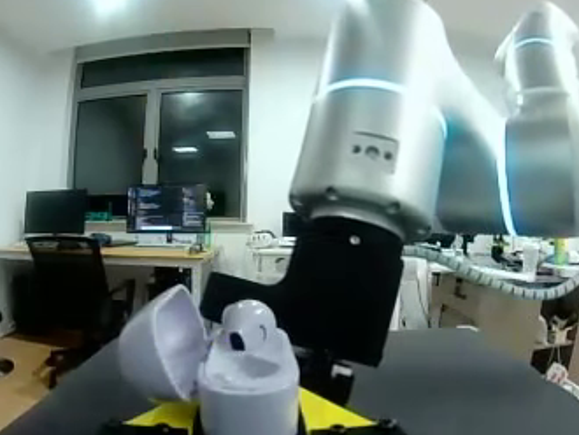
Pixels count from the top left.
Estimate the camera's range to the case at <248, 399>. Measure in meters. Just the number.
0.08
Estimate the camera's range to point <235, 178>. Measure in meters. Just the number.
2.92
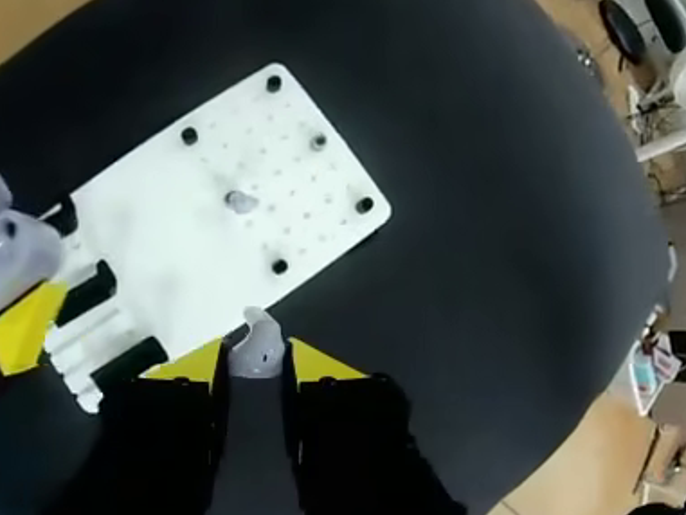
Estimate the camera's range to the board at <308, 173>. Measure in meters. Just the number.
0.29
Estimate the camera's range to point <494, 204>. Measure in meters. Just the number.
0.34
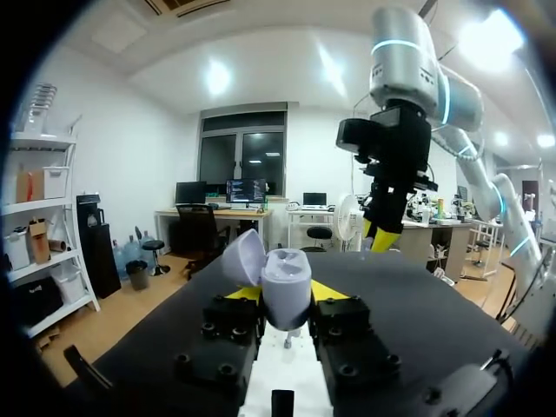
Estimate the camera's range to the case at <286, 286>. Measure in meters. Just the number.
0.08
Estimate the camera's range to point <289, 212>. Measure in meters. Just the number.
2.30
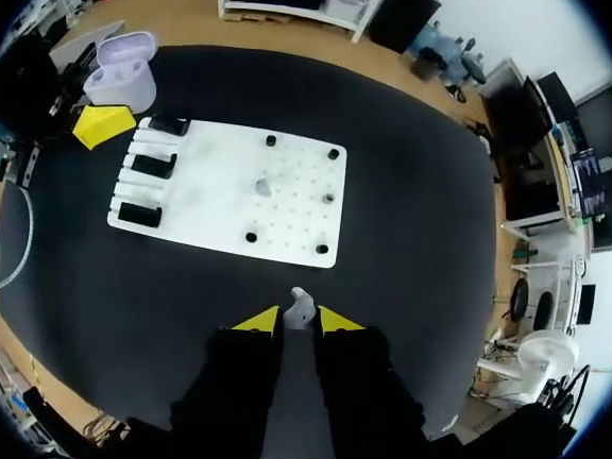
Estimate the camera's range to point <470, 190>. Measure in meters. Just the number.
0.35
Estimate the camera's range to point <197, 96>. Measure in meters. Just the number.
0.26
